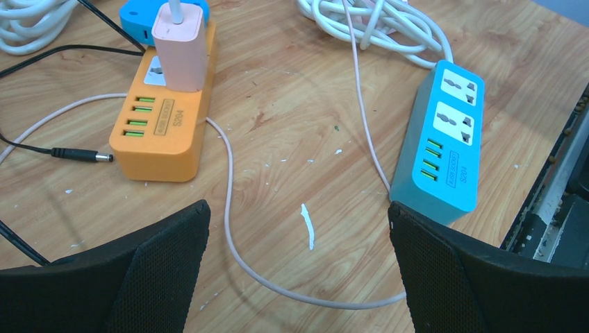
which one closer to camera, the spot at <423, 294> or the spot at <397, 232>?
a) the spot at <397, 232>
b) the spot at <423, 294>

b

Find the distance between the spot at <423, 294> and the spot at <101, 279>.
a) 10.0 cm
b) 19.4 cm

a

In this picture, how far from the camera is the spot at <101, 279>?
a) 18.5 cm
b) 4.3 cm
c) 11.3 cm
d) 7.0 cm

d

